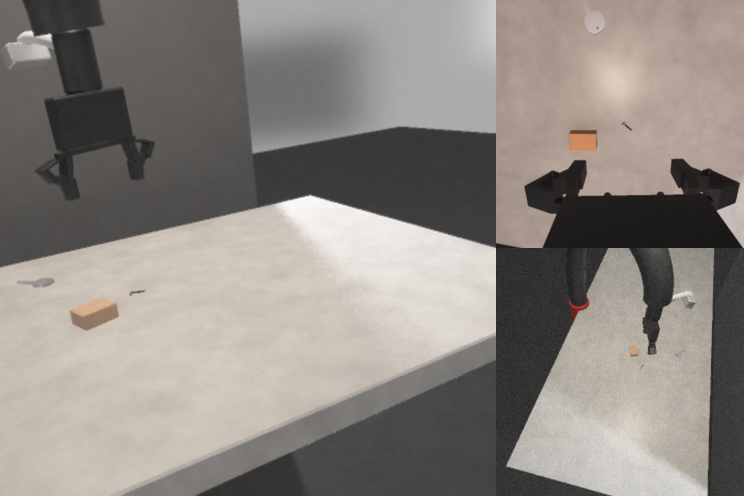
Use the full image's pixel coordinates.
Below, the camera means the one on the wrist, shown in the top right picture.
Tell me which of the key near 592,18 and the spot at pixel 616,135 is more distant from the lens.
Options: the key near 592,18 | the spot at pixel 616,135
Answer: the spot at pixel 616,135
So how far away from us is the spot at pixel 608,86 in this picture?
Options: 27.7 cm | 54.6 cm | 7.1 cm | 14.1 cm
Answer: 27.7 cm
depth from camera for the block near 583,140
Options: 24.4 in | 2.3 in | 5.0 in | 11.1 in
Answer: 11.1 in
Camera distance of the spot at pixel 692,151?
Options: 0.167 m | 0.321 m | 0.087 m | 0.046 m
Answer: 0.321 m
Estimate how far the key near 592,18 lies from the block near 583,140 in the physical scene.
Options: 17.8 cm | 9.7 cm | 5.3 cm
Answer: 17.8 cm
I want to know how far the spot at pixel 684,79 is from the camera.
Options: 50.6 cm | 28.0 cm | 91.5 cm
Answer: 28.0 cm
